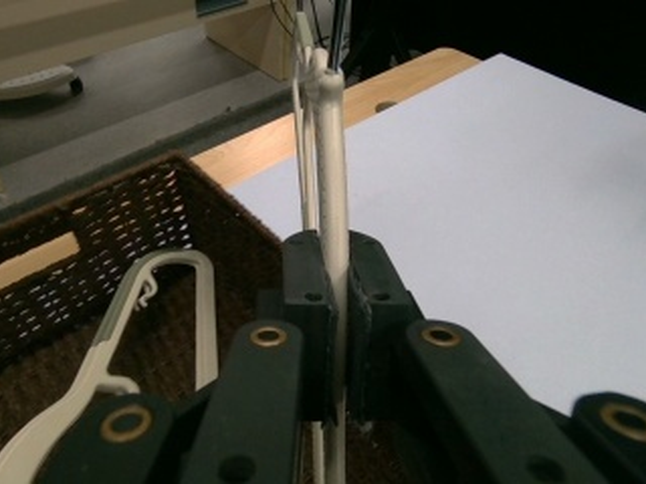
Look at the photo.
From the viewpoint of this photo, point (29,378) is 12.1 inches away.
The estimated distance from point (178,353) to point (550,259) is 14.0 inches.
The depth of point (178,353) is 13.1 inches.
